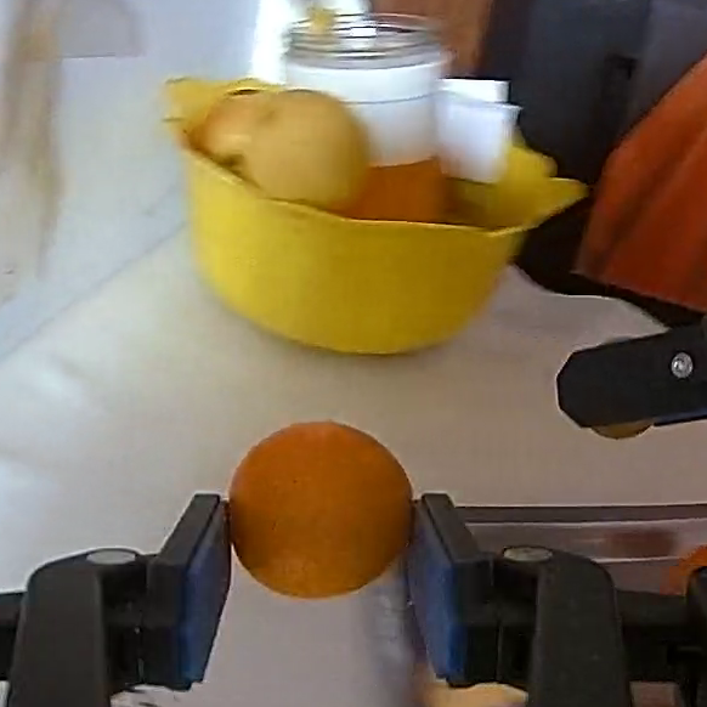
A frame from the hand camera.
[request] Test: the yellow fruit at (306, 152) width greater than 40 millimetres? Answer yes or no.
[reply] Yes.
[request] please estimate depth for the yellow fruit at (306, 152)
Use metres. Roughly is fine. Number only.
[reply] 0.37
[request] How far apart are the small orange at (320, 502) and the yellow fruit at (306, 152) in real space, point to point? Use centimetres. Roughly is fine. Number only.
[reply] 25
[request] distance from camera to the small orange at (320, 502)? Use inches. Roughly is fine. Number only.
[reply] 5
